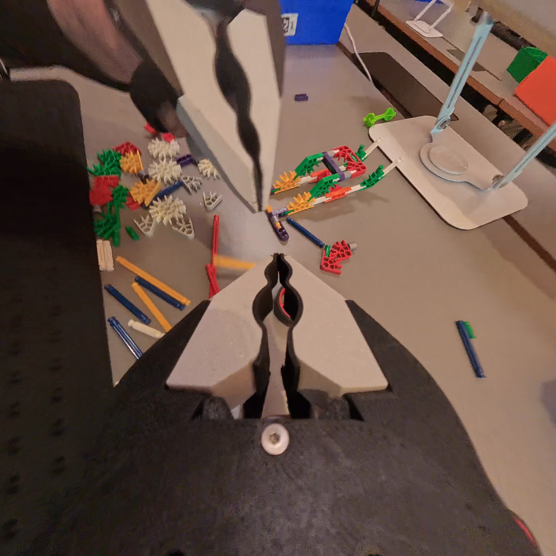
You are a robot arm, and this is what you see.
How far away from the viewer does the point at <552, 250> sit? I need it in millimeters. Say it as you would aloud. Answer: Three hundred twelve millimetres
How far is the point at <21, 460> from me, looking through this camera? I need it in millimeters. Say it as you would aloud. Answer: One hundred forty-five millimetres
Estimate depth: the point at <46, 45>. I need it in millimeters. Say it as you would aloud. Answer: One hundred fifty-seven millimetres
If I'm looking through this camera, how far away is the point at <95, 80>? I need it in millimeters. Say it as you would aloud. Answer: One hundred seventy-two millimetres
